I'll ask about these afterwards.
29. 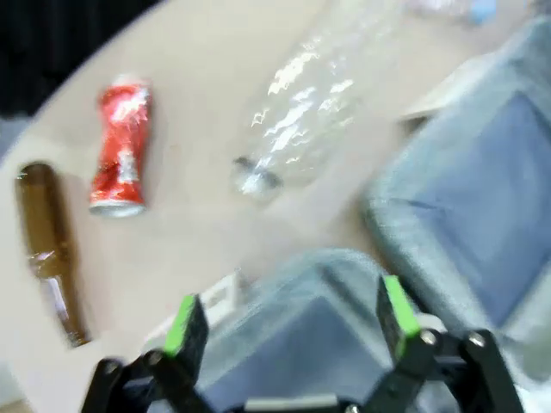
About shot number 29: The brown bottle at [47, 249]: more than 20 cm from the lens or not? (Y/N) Y
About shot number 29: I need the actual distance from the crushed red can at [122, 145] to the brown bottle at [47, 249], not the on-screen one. 12.6 cm
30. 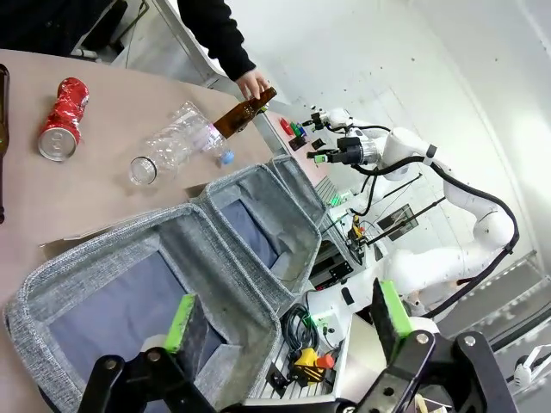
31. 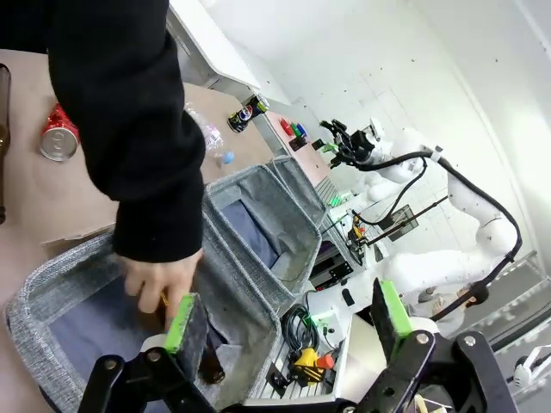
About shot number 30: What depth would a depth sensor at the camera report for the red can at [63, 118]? 30.9 cm
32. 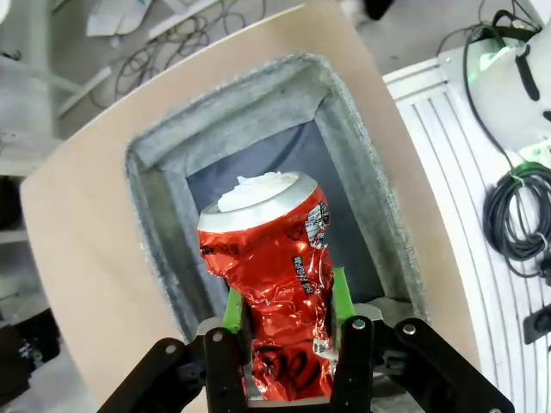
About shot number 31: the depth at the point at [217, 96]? 96.6 cm
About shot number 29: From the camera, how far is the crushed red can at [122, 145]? 25.5 cm
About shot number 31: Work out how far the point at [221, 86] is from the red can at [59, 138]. 126.2 cm
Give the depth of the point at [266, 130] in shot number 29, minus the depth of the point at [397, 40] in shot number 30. -267.1 cm
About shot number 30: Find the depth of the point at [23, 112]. 29.5 cm
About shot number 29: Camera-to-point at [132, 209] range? 27.6 cm
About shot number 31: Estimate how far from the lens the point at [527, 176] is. 272.7 cm
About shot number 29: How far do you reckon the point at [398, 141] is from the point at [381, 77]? 7.1 cm
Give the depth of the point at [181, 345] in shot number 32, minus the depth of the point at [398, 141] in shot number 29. -17.1 cm
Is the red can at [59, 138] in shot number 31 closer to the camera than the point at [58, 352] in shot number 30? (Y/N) N
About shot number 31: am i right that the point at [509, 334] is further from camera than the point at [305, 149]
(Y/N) N
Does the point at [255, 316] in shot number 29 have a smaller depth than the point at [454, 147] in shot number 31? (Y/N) Y
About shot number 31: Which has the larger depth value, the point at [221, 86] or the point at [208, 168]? the point at [221, 86]
